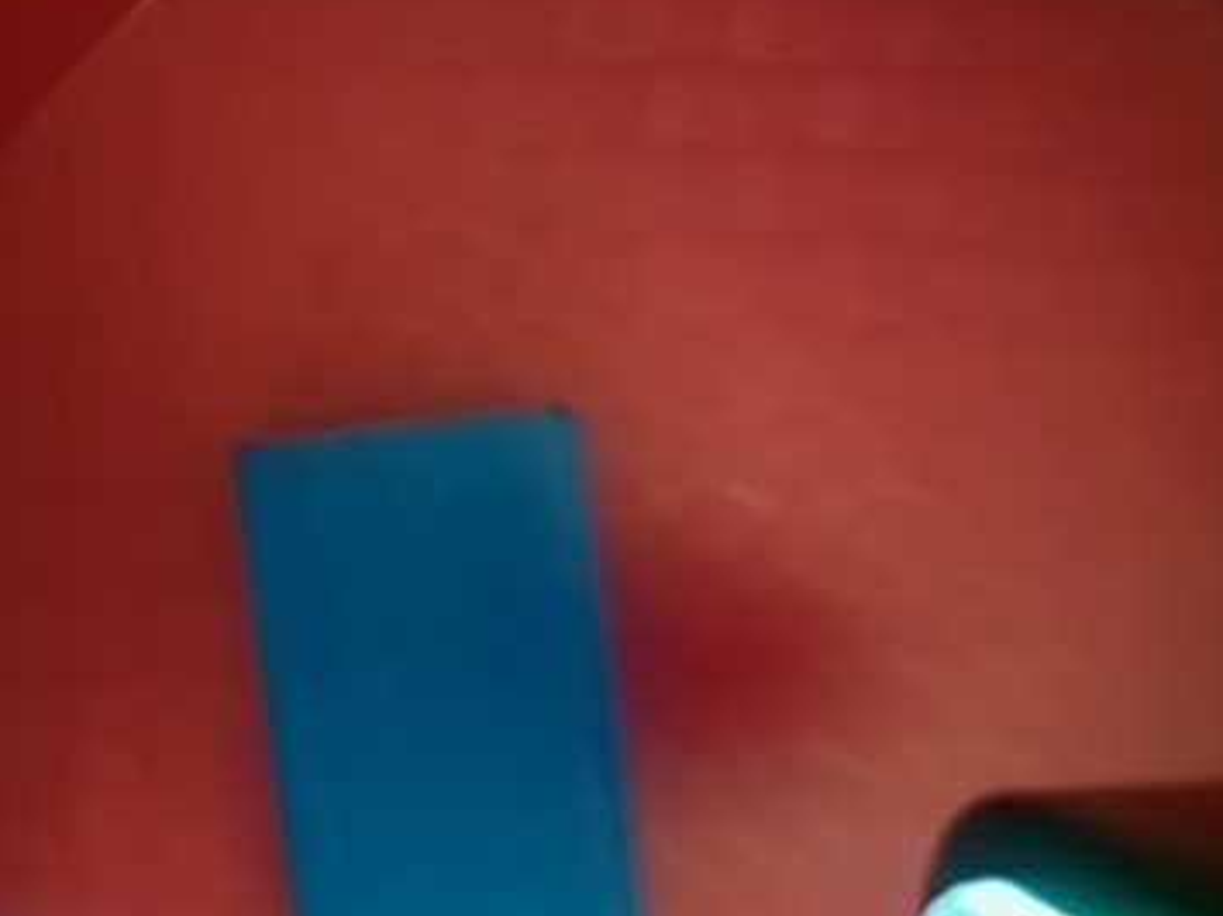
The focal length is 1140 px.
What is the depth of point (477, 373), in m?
0.134
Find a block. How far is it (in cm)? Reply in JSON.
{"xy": [446, 769], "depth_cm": 10.9}
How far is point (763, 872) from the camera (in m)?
0.133
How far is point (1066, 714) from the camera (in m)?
0.134
